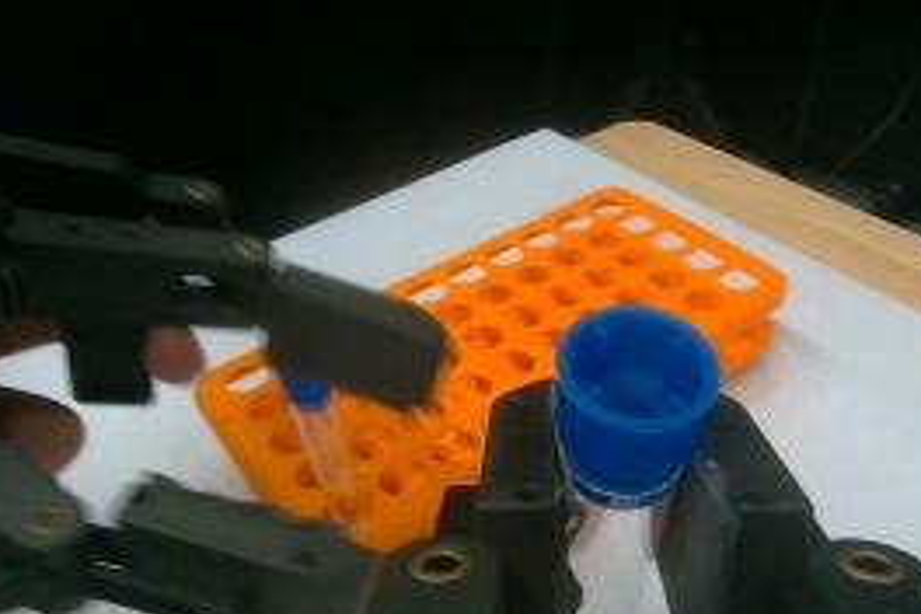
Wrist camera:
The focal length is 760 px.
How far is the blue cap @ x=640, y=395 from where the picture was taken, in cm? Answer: roughly 8.4 cm
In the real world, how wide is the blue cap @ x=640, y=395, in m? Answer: roughly 0.016 m
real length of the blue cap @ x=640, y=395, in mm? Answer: roughly 23 mm
